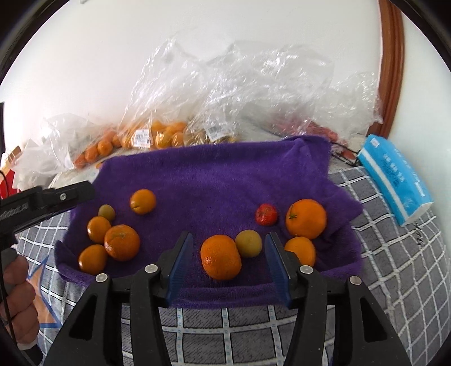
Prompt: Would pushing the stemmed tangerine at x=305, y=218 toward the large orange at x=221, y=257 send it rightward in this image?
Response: no

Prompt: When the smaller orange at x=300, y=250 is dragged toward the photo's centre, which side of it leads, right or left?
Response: left

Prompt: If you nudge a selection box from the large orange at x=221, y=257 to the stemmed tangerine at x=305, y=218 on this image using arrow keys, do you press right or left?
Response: right

